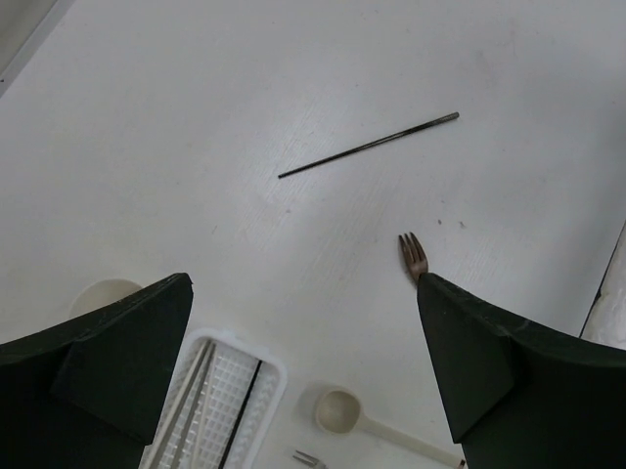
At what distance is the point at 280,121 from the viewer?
0.436m

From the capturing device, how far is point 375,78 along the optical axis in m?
0.454

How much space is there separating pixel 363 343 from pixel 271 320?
0.336ft

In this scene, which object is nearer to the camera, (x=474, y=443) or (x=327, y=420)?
(x=474, y=443)

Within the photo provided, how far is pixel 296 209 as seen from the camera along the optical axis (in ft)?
1.394

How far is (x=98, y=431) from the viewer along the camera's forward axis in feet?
0.291

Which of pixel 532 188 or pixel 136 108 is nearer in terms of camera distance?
pixel 136 108

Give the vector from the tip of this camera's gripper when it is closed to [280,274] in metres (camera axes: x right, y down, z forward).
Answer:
(-0.032, 0.021, 0.265)

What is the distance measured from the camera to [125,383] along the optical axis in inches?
3.99

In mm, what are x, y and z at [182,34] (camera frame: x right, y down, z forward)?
(-154, -237, 438)

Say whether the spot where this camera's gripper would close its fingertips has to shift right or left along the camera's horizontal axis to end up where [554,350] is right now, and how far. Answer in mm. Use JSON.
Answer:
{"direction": "right", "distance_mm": 51}

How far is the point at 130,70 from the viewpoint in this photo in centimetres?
42.6

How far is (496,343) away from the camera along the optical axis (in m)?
0.085

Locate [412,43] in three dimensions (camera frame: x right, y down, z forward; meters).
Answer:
(0.118, -0.241, 0.465)

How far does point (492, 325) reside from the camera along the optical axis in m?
0.090

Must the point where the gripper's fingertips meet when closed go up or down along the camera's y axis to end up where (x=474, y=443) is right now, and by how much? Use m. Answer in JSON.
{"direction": "down", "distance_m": 0.036}

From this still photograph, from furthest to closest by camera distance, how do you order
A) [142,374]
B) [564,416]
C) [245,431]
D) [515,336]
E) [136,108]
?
1. [136,108]
2. [245,431]
3. [142,374]
4. [515,336]
5. [564,416]

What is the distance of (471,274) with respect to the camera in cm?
43.7

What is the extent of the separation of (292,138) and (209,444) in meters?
0.336

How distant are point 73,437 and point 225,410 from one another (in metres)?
0.339

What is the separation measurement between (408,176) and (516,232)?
0.145m

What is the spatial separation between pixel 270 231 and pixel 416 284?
0.173 m

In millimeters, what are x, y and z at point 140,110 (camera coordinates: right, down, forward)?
(-195, -143, 422)

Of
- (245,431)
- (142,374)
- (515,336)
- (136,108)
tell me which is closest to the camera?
(515,336)

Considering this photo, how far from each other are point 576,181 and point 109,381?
0.536 metres

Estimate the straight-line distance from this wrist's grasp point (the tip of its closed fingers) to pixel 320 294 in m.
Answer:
0.271

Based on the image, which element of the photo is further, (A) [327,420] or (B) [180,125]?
(B) [180,125]
